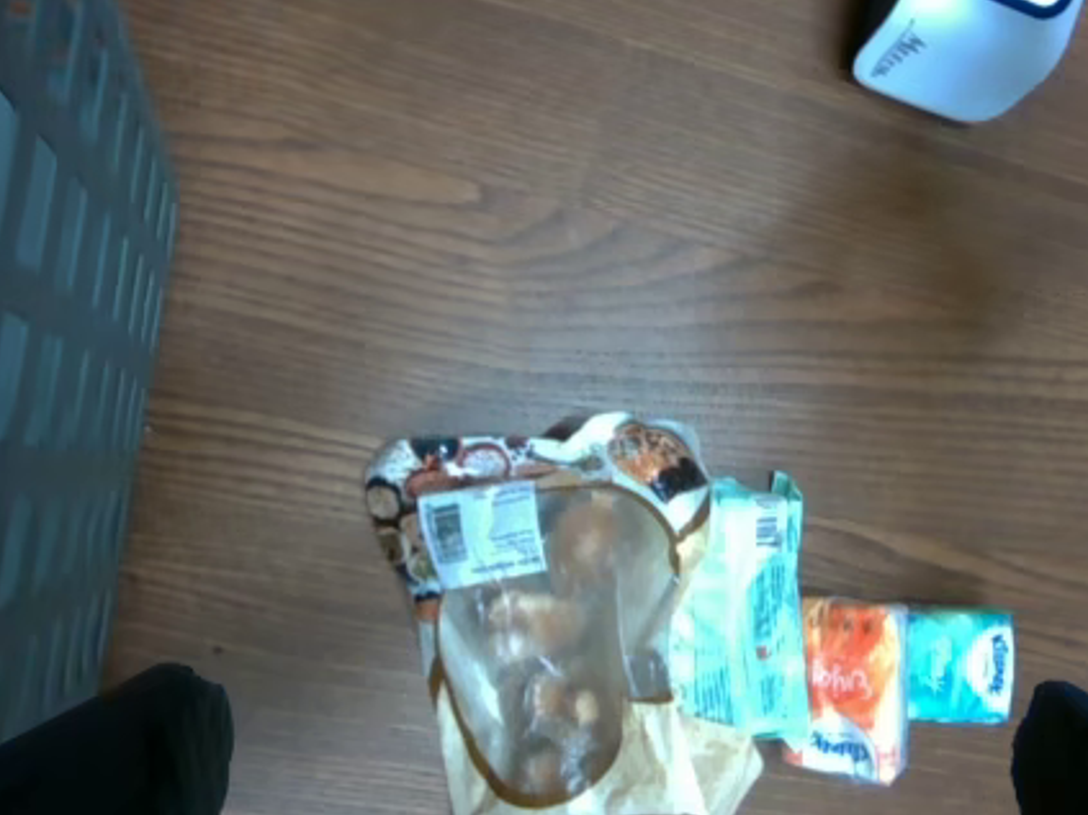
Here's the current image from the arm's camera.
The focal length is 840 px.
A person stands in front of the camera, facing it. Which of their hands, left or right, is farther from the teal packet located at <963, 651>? right
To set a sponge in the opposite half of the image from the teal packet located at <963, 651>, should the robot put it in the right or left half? left
